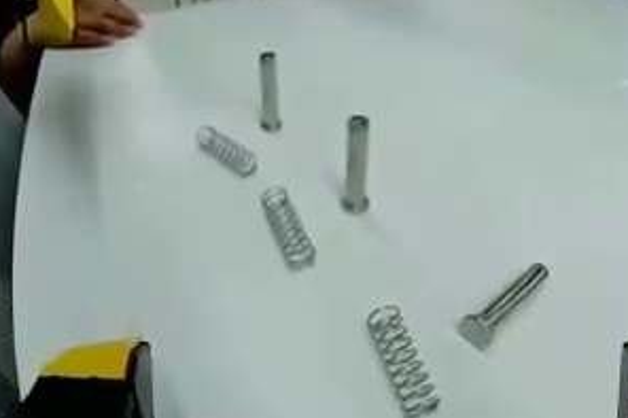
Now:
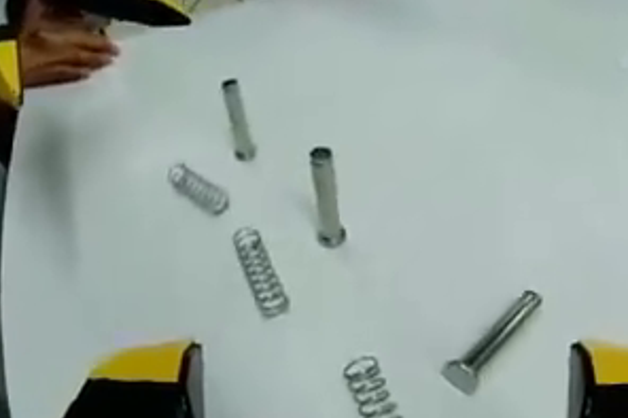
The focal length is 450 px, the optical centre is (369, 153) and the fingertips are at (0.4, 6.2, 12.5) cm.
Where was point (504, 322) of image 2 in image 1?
[516, 288]
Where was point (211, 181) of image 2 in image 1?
[239, 144]
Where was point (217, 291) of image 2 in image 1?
[242, 244]
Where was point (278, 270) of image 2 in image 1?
[306, 227]
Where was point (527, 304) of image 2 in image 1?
[536, 275]
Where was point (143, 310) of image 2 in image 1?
[166, 262]
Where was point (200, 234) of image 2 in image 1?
[227, 192]
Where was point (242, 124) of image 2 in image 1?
[273, 96]
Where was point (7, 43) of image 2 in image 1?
out of view
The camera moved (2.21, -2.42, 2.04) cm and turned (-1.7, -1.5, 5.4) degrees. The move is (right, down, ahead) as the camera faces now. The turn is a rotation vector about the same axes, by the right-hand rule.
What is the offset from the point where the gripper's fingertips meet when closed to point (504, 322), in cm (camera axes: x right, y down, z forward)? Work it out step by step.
In image 1: (516, 288)
Lens distortion: too large to triangulate
Depth by eye: about 19.0 cm
Right of the camera: about 6.2 cm
Down from the camera: about 7.8 cm
Offset = (right, down, depth) - fingertips = (6.2, 7.8, 19.0) - (0.4, 6.2, 12.5) = (5.8, 1.6, 6.5) cm
Between the fingers? no
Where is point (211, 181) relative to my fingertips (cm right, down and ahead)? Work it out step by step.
In image 1: (239, 144)
Lens distortion: too large to triangulate
Depth by eye: about 29.4 cm
Right of the camera: about -10.8 cm
Down from the camera: about 1.9 cm
Offset = (right, down, depth) - fingertips = (-10.8, 1.9, 29.4) - (0.4, 6.2, 12.5) = (-11.2, -4.3, 16.9) cm
Between the fingers? no
